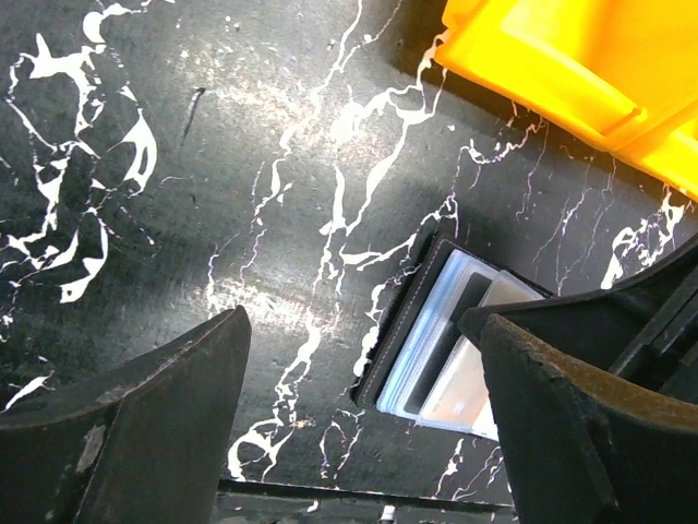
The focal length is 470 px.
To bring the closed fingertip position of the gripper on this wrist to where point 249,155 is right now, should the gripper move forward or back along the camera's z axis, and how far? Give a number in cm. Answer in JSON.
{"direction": "forward", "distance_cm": 5.5}

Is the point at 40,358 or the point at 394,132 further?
the point at 394,132

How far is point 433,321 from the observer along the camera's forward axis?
248 mm

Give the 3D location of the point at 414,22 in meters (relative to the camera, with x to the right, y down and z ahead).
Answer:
(0.031, -0.111, 0.218)

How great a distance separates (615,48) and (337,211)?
0.588 feet

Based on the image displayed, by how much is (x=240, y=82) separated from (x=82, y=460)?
16.4 centimetres

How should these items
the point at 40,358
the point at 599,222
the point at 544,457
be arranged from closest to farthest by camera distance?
the point at 544,457, the point at 40,358, the point at 599,222

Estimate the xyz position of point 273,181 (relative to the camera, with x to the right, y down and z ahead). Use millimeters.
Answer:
(-33, -35, 211)

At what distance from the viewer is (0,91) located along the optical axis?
167mm

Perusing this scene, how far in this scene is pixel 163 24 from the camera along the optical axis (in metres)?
0.180

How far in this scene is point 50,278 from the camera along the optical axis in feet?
0.613

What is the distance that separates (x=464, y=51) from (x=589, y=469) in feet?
0.561

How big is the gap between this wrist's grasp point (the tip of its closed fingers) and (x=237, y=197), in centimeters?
9.1

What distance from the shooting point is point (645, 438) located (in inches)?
2.39

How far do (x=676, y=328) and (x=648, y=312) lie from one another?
0.043 ft

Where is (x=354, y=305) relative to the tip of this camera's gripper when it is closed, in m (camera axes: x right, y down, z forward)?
(-0.001, 0.003, 0.093)

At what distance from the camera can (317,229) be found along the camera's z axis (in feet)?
0.738

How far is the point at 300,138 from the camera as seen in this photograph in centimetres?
21.1

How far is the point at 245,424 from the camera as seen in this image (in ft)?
0.771

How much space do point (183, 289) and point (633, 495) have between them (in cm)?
18.3

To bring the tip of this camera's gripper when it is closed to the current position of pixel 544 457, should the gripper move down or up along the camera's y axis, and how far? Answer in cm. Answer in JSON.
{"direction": "down", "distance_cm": 2.2}

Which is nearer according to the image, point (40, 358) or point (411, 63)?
point (40, 358)

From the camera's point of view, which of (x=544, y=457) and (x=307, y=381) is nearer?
(x=544, y=457)

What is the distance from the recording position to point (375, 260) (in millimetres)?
241

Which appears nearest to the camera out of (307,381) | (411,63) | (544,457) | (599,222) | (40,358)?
(544,457)

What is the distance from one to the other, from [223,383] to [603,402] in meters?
0.093

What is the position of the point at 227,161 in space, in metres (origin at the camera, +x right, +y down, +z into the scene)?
(-0.051, -0.042, 0.201)
